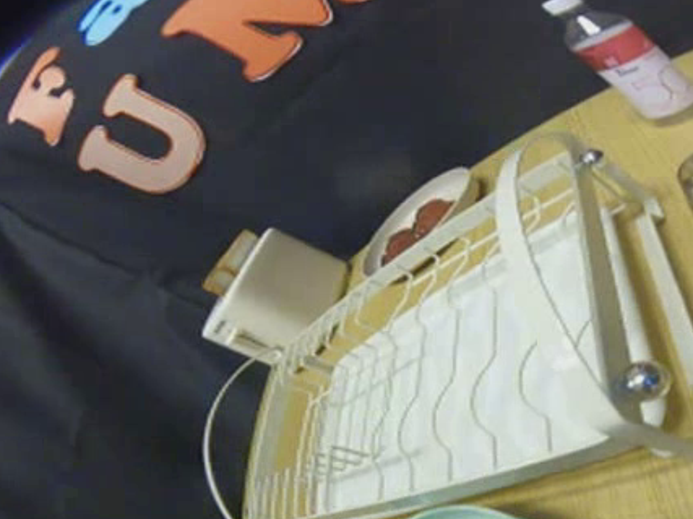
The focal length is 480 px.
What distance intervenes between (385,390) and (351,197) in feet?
1.24

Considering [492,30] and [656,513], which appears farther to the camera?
[492,30]

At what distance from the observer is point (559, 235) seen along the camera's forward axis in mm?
347

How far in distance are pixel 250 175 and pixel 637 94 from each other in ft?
2.01

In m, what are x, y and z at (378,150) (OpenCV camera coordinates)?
(0.037, -0.161, 0.708)

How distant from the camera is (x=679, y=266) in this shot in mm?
236

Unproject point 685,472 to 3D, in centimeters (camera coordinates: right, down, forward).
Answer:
(15.4, 10.2, 16.1)

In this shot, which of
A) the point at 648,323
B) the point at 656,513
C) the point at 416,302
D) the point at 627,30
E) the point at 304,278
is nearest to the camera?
the point at 656,513

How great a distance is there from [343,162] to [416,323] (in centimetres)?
35.0

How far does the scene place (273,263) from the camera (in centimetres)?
68.6

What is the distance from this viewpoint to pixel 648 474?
180 millimetres

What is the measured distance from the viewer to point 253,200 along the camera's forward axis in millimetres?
833

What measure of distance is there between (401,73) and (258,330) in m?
0.38

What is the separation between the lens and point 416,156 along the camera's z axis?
0.69 m

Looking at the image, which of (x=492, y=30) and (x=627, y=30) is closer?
(x=627, y=30)

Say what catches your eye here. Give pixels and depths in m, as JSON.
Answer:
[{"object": "cream box", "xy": [279, 289], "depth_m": 0.674}, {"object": "white dish rack", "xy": [464, 364], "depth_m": 0.370}, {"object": "bowl", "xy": [422, 221], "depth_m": 0.583}, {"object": "small bottle", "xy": [633, 57], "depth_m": 0.332}]

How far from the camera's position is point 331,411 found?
0.55 metres

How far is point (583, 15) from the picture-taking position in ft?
1.13
